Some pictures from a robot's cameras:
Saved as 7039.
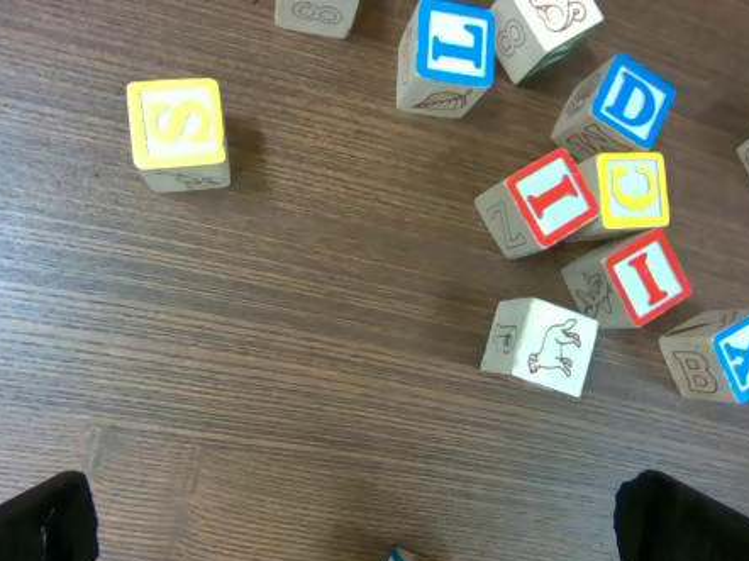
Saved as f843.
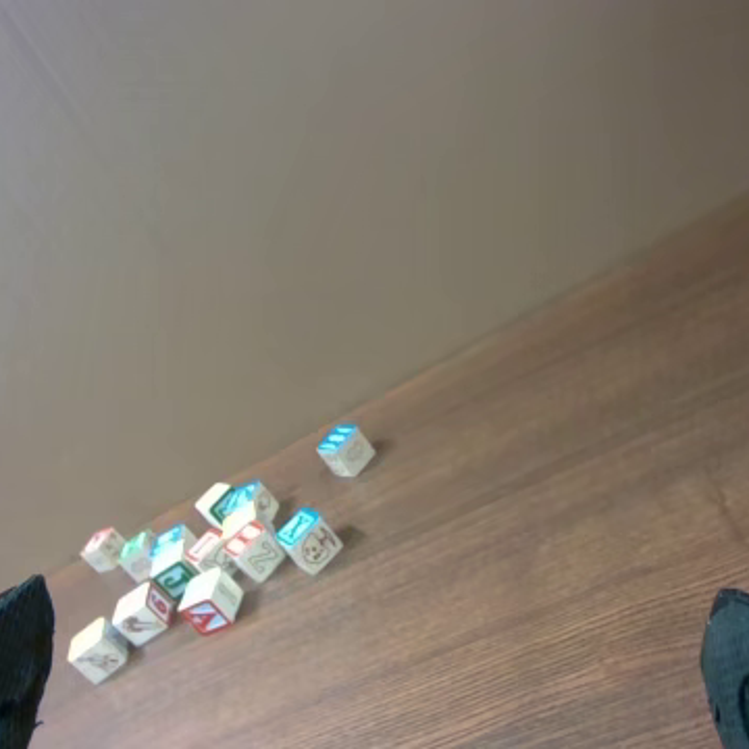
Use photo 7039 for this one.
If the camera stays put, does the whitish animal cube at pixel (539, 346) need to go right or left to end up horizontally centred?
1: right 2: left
2
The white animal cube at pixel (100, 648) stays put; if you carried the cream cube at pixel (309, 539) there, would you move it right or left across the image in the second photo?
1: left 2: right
1
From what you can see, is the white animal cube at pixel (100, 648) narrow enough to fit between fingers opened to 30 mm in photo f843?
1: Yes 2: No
2
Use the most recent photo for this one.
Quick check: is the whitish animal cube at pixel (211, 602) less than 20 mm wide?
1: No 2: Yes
1
